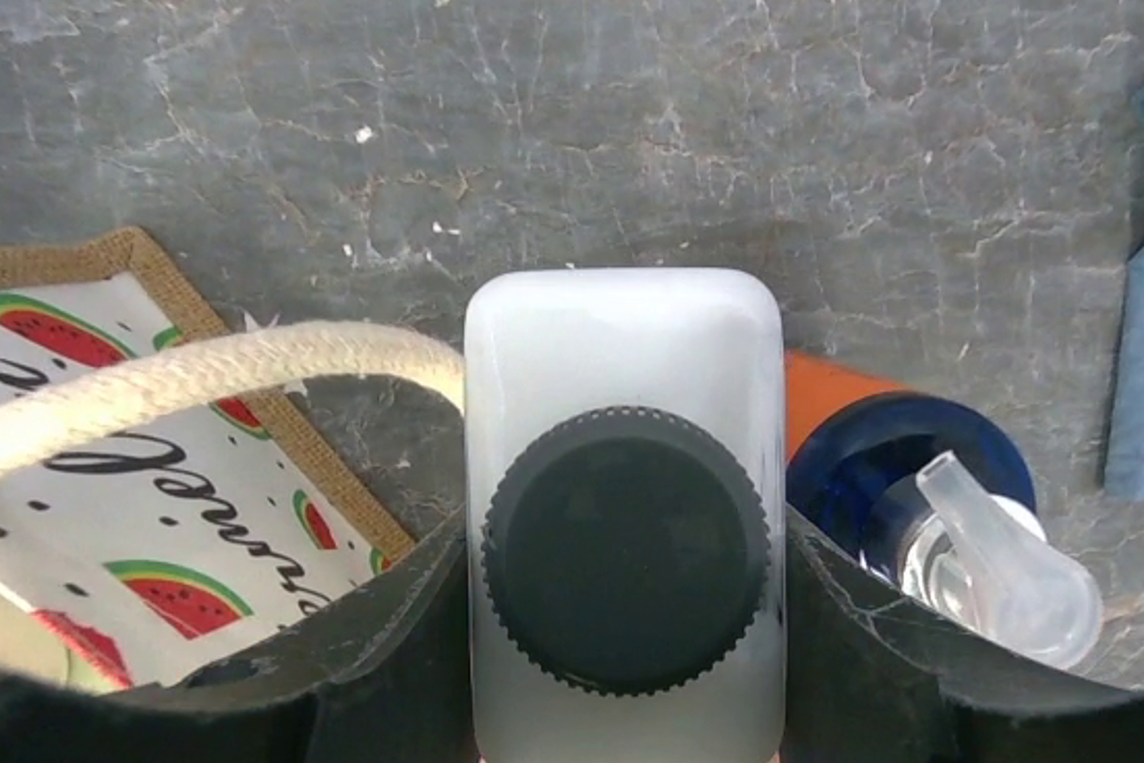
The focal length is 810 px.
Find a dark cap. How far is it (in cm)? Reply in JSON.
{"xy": [628, 552], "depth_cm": 10.6}
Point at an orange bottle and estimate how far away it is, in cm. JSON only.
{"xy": [813, 392], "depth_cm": 19.3}
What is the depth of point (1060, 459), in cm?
31.7
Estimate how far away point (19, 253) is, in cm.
26.5
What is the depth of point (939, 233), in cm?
29.5
